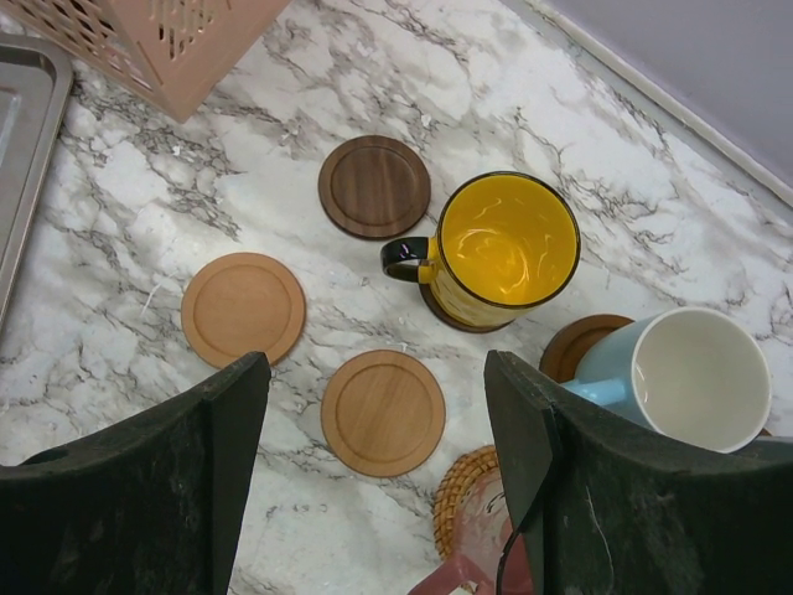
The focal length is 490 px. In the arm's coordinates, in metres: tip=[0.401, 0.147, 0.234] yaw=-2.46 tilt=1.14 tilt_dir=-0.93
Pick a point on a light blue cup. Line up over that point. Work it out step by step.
Light blue cup: at (684, 372)
Going straight down, the gripper lands at: (359, 400)
Offset right in the image ≈ 0.215 m
Offset up in the image ≈ 0.014 m
Image right, in the arm's axes = (cos(yaw), sin(yaw)) = (cos(-2.46), sin(-2.46)) = (-0.777, -0.630)
Image up, in the arm's axes = (-sin(yaw), cos(yaw)) = (0.630, -0.777)
Move = offset right × image right + offset up × image up = 0.215 × (-0.777, -0.630) + 0.014 × (0.630, -0.777) = (-0.158, -0.146) m
Target = tip + move = (0.401, 0.147) + (-0.158, -0.146) = (0.243, 0.001) m
Length of the move = √((-0.158)² + (-0.146)²) = 0.215 m
Lined up before moving (within 0.02 m)? 0.215 ≥ 0.02, so no
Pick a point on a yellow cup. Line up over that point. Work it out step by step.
Yellow cup: at (502, 253)
Going straight down, the gripper lands at: (359, 400)
Offset right in the image ≈ 0.108 m
Offset up in the image ≈ 0.109 m
Image right, in the arm's axes = (cos(yaw), sin(yaw)) = (cos(-2.46), sin(-2.46)) = (-0.777, -0.630)
Image up, in the arm's axes = (-sin(yaw), cos(yaw)) = (0.630, -0.777)
Move = offset right × image right + offset up × image up = 0.108 × (-0.777, -0.630) + 0.109 × (0.630, -0.777) = (-0.015, -0.153) m
Target = tip + move = (0.401, 0.147) + (-0.015, -0.153) = (0.386, -0.006) m
Length of the move = √((-0.015)² + (-0.153)²) = 0.154 m
Lined up before moving (within 0.02 m)? 0.154 ≥ 0.02, so no
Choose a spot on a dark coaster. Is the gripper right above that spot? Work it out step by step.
Dark coaster: at (373, 179)
Going straight down, the gripper lands at: (359, 400)
Offset right in the image ≈ 0.010 m
Offset up in the image ≈ 0.174 m
Image right, in the arm's axes = (cos(yaw), sin(yaw)) = (cos(-2.46), sin(-2.46)) = (-0.777, -0.630)
Image up, in the arm's axes = (-sin(yaw), cos(yaw)) = (0.630, -0.777)
Move = offset right × image right + offset up × image up = 0.010 × (-0.777, -0.630) + 0.174 × (0.630, -0.777) = (0.102, -0.141) m
Target = tip + move = (0.401, 0.147) + (0.102, -0.141) = (0.503, 0.006) m
Length of the move = √(0.102² + (-0.141)²) = 0.174 m
Lined up (within 0.02 m)? 0.174 ≥ 0.02, so no
